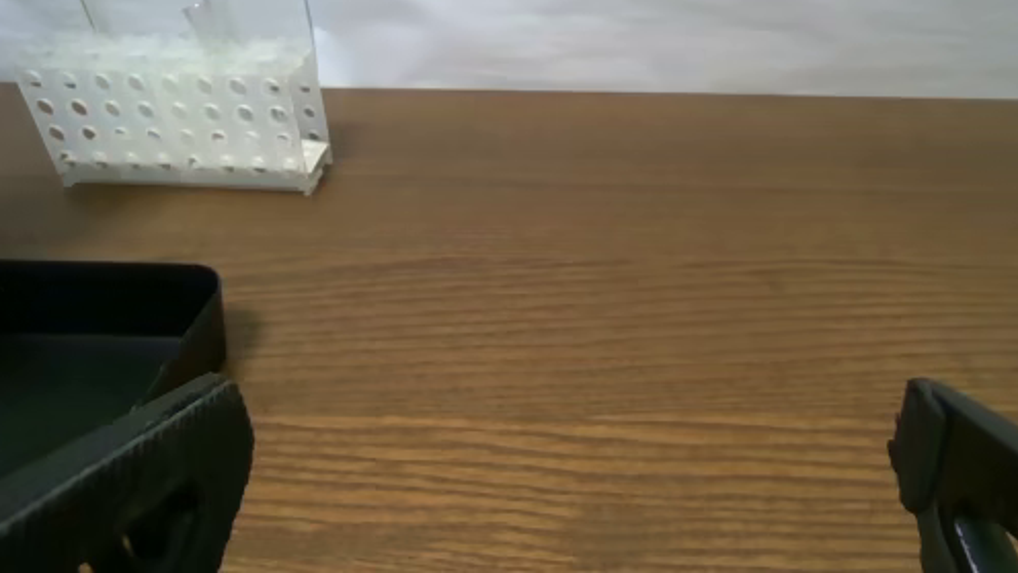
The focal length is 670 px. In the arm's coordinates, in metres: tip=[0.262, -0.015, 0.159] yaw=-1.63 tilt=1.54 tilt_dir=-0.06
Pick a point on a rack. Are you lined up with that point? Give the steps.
Rack: at (175, 111)
Where the gripper would land if lowered straight down: below the picture
Offset right in the picture ≈ -0.265 m
Offset up in the picture ≈ 0.338 m
Picture right, in the arm's axes = (cos(yaw), sin(yaw)) = (cos(-1.63), sin(-1.63)) = (-0.059, -0.998)
Picture up, in the arm's axes = (-sin(yaw), cos(yaw)) = (0.998, -0.059)
Move = offset right × picture right + offset up × picture up = -0.265 × (-0.059, -0.998) + 0.338 × (0.998, -0.059) = (0.353, 0.245) m
Target = tip + move = (0.262, -0.015) + (0.353, 0.245) = (0.615, 0.230) m
Distance to move = √(0.353² + 0.245²) = 0.430 m
Lined up (within 0.02 m)? 0.430 ≥ 0.02, so no
